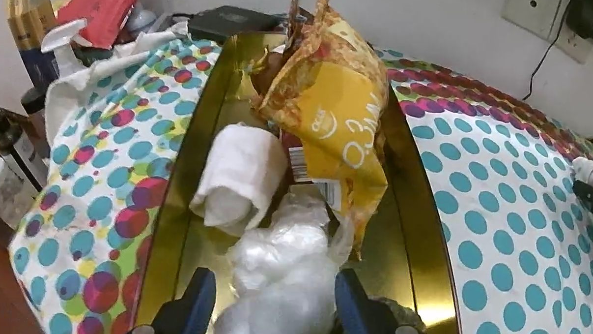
Question: Find the depth of the white cloth seen at (67, 94). I need it in metres. Digits only.
Answer: 0.32

Question: Depth estimate for the plastic bag seen at (285, 265), please. I need it in metres. Digits only.
Answer: 0.16

Question: What's the distance to the gold tray from the camera position, in metres? Digits only.
Answer: 0.19

Question: Is the white towel seen at (244, 170) more than 0.02 m in width? (Y/N)
Answer: Y.

Question: When you look at this picture and think about how far things are from the camera, which would you say is nearer, the yellow snack bag seen at (326, 97) or the white towel seen at (244, 170)?
Answer: yellow snack bag

Question: Length of the straight line joining the gold tray seen at (406, 267) and the white towel seen at (244, 170), in metres? Digits only.
Answer: 0.13

